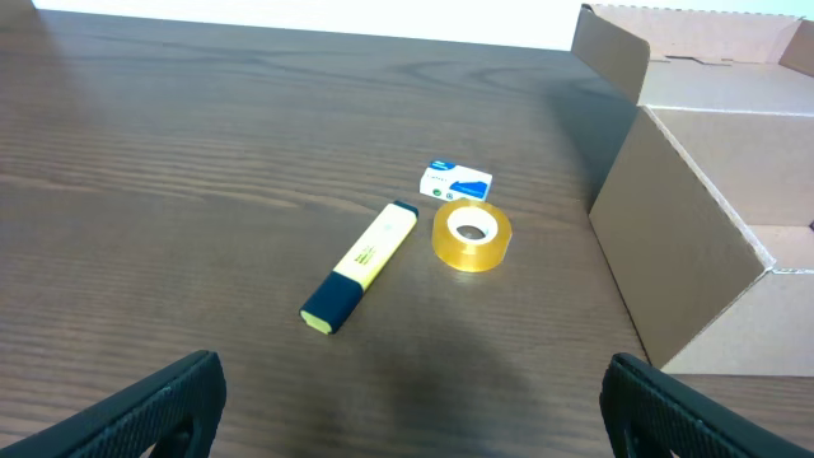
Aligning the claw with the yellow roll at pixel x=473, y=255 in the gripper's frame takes 4.4 cm to the right and 6.7 cm down.
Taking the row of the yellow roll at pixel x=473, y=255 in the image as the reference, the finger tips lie below it.
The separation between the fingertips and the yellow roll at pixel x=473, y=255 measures 19.1 cm.
